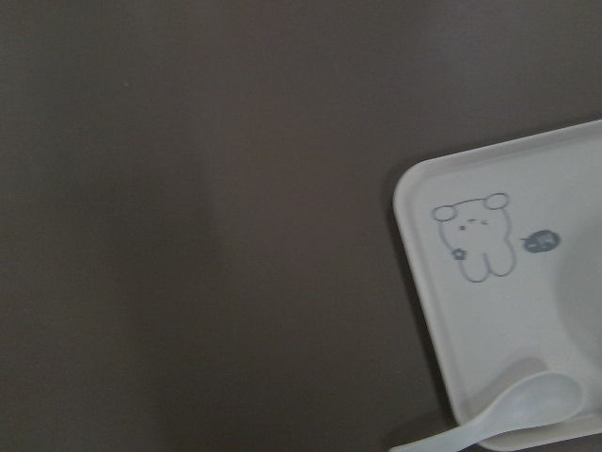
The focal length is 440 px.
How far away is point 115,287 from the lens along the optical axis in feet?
1.231

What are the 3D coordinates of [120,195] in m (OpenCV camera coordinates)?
(-0.156, -0.029, 0.378)

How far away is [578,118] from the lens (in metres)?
0.345

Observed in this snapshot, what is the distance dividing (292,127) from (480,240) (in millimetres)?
178

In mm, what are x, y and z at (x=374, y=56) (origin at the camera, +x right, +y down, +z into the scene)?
(61, -142, 363)

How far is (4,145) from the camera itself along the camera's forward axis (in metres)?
0.388

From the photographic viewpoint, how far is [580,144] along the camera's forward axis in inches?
13.48

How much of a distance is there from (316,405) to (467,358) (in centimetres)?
12.6

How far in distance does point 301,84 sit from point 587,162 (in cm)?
23.6

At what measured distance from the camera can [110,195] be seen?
379 mm

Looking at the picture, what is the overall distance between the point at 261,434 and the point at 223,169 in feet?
0.728

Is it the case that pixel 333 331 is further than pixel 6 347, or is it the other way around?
pixel 6 347

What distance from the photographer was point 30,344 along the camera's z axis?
38.1 centimetres

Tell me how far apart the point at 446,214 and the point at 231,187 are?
6.97 inches

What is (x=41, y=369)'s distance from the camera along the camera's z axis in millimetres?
380

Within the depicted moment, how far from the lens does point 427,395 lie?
13.68 inches

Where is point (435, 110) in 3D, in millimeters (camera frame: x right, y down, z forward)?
(109, -96, 356)

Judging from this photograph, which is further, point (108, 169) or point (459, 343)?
point (108, 169)

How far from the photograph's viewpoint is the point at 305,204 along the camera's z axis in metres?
0.363

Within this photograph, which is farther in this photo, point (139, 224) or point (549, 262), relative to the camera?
point (139, 224)

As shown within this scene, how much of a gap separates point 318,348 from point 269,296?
5.8cm
